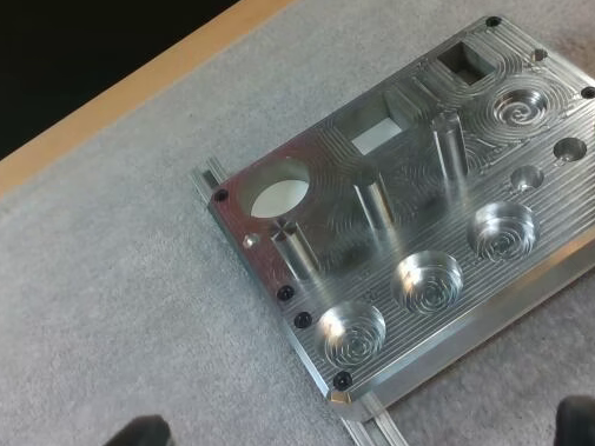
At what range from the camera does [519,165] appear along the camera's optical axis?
420 mm

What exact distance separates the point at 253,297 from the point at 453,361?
0.502 feet

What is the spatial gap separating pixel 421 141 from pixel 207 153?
20.5 cm

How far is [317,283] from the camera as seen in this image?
0.418 m

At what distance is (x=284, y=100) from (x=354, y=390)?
0.976 ft

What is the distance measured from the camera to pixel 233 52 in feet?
2.150

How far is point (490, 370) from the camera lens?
415 millimetres

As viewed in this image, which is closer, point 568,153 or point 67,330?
point 568,153

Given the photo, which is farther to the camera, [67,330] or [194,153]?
[194,153]

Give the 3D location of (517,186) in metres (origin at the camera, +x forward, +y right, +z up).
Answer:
(0.413, 0.128, 0.021)

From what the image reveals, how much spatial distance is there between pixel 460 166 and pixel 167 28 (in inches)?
27.19

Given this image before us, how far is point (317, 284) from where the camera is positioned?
417 millimetres

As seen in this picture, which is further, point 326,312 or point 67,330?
point 67,330

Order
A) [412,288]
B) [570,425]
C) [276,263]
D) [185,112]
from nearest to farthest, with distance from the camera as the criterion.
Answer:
[570,425], [412,288], [276,263], [185,112]

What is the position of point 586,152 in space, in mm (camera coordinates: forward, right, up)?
(411, 168, 41)

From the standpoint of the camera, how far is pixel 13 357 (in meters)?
0.533

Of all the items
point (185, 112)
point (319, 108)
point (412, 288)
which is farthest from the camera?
point (185, 112)

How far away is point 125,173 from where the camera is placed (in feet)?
1.994

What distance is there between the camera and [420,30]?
1.961 ft

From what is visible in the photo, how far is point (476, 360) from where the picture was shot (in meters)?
0.421

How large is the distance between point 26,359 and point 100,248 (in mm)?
97

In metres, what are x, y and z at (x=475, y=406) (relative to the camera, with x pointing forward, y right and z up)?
(0.406, 0.102, -0.105)

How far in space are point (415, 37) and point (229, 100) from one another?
0.544 ft
